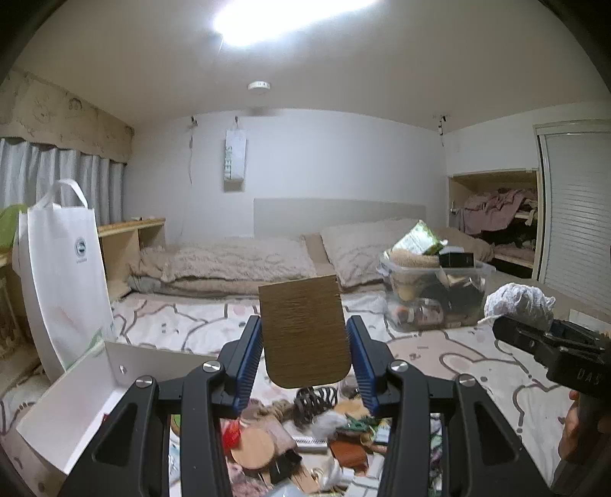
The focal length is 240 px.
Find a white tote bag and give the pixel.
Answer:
(61, 275)

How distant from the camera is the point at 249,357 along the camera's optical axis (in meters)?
0.091

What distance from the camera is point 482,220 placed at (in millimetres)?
1154

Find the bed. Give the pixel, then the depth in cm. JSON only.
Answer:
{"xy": [477, 367], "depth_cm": 41.0}

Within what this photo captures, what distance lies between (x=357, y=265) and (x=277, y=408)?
0.778 metres

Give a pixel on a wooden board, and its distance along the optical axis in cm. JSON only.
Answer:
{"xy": [306, 333], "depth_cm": 10.9}

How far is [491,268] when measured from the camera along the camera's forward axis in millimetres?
575

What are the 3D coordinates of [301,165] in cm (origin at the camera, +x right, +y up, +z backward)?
(-1.1, 56.4, -129.6)

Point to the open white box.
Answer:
(76, 413)

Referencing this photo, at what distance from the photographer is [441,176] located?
56.76 inches

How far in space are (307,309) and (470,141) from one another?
1732mm

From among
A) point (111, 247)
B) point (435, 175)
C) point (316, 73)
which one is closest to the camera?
point (316, 73)

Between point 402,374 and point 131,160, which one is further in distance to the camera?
point 131,160

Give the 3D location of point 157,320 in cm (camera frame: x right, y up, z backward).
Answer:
(-47.8, -19.2, -64.8)

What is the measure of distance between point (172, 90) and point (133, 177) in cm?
64.3

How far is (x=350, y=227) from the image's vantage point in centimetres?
125.8

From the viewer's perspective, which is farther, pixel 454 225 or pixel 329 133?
pixel 454 225

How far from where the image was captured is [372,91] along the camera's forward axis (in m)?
0.952

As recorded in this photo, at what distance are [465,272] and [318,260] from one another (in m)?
0.721

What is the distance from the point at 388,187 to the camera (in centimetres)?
140.6

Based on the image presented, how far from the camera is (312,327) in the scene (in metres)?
0.109
